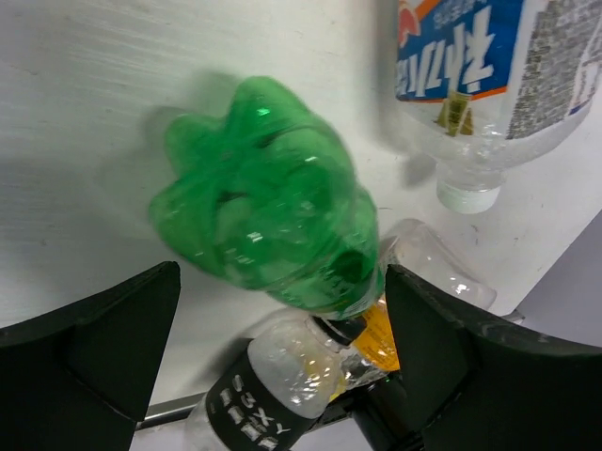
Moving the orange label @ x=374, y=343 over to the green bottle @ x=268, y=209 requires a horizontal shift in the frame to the left.
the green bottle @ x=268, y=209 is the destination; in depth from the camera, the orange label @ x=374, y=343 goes closer
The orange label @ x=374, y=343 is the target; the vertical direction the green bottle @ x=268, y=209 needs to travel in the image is down.
